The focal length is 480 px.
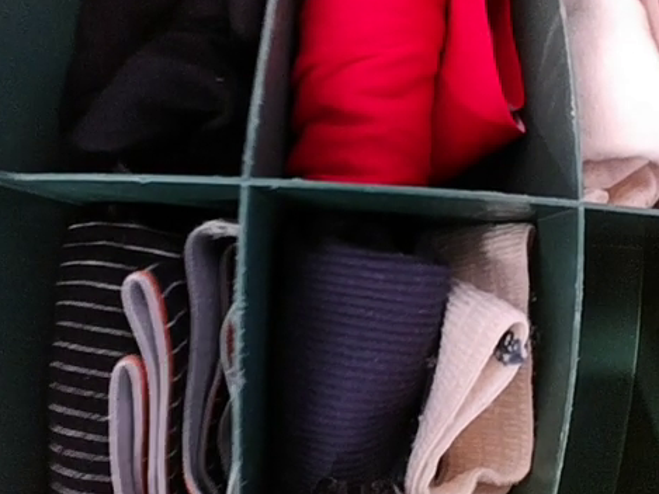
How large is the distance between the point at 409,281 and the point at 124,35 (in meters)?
0.09

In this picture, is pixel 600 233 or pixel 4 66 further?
pixel 600 233

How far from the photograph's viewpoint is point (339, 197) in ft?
0.28

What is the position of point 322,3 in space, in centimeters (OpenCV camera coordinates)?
(-0.2, -5.4, 9.7)

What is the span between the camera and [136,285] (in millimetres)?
84

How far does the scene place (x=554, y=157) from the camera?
0.283 ft

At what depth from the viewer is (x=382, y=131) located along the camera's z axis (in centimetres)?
9.9

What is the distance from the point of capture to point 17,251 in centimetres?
9.2

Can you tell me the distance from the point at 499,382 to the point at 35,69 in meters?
0.12

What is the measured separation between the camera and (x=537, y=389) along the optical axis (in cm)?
8.6

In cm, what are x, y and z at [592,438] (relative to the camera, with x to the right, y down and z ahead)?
(8.8, 6.5, 13.5)

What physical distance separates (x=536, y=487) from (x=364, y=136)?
8.1 cm

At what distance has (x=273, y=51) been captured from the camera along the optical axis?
8.6 centimetres

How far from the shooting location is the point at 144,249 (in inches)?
3.99

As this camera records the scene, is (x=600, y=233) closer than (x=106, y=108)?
No

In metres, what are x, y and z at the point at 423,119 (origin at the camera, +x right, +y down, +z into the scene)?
(0.021, -0.029, 0.103)

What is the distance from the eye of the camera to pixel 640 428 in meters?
0.13

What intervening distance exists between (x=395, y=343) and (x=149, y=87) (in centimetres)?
7.0

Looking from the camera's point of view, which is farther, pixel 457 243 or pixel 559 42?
pixel 457 243

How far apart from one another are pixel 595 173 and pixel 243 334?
0.262 feet
